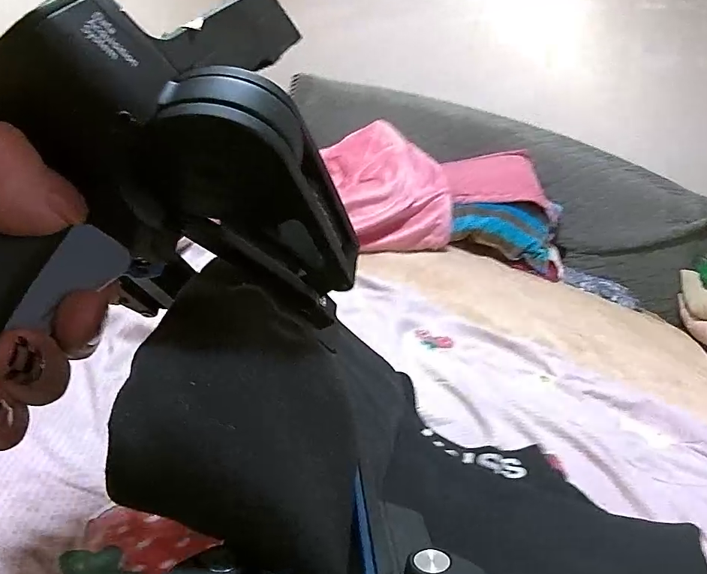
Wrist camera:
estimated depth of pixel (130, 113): 0.08m
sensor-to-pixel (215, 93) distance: 0.08m
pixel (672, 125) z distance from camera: 1.75m
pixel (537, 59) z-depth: 1.96m
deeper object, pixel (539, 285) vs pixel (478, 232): Pixel (478, 232)
